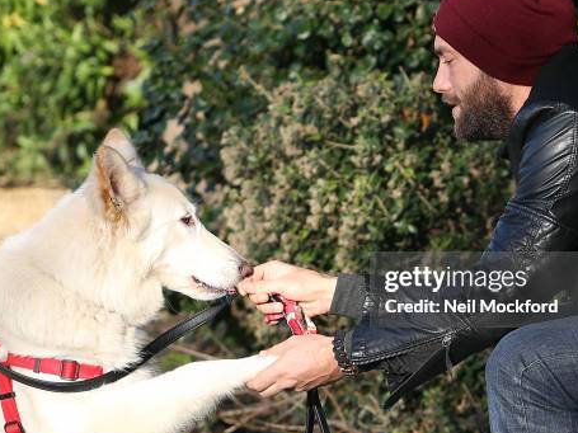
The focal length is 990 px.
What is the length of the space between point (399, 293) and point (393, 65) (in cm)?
204

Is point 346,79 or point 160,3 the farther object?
point 160,3

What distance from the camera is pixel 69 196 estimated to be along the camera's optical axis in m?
3.23

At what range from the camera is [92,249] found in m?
3.04

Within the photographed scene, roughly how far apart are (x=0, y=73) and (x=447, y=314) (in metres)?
7.08

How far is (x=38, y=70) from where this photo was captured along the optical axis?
8594 millimetres

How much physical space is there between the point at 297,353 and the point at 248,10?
2601 mm

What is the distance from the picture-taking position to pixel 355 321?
4.19m

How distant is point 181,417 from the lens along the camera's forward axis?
9.57ft

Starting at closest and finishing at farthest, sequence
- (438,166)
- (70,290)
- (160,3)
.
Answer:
(70,290)
(438,166)
(160,3)

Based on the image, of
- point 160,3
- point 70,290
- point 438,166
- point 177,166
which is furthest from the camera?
point 160,3

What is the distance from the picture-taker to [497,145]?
4167 mm

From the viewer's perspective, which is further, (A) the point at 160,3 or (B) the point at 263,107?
(A) the point at 160,3

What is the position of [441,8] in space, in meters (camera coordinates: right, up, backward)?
(0.47, 0.64, -3.04)

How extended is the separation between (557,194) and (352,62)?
2.29m

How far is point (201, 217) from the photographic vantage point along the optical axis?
487 cm

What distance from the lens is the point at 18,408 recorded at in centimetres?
288

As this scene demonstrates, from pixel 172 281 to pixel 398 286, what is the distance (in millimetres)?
808

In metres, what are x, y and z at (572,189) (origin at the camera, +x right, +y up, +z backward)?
(0.72, 0.07, -2.52)

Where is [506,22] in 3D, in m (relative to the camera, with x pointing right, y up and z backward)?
(0.62, 0.55, -2.81)

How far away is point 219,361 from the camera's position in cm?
301

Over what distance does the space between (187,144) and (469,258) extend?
171 centimetres
